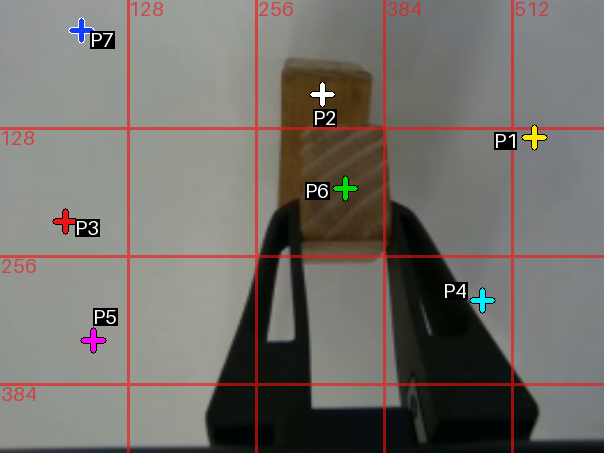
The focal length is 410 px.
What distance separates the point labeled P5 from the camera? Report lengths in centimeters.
25.3 centimetres
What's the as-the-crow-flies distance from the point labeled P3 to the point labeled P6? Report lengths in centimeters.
16.8 centimetres
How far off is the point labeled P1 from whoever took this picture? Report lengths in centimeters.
17.7 centimetres
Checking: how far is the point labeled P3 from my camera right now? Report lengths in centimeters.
21.4 centimetres
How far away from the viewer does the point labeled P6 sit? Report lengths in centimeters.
11.4 centimetres
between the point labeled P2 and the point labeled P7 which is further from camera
the point labeled P7
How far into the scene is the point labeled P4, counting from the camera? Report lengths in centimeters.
22.1 centimetres
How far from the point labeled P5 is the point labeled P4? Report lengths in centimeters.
23.3 centimetres
